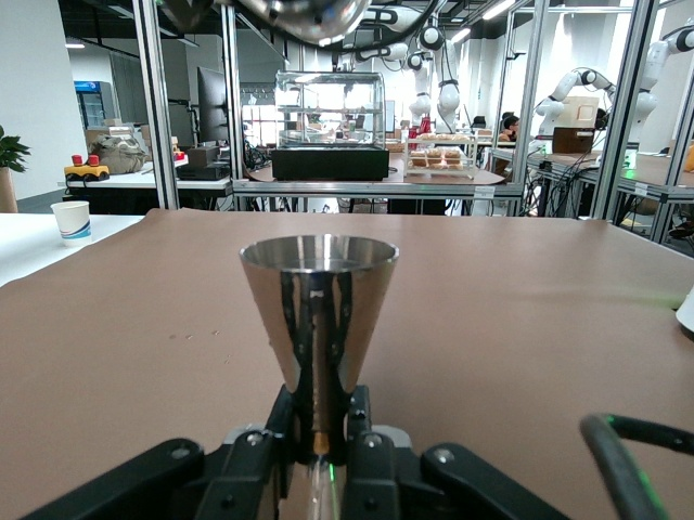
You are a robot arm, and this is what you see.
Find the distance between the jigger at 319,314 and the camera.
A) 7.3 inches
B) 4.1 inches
B) 4.1 inches
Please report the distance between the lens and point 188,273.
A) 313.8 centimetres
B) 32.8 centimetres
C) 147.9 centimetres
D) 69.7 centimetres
D) 69.7 centimetres
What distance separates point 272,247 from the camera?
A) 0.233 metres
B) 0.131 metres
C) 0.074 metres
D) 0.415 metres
B) 0.131 metres
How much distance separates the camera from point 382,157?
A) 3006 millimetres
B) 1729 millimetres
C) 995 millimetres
B) 1729 millimetres
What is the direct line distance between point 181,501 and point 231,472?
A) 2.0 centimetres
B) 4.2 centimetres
A) 2.0 centimetres
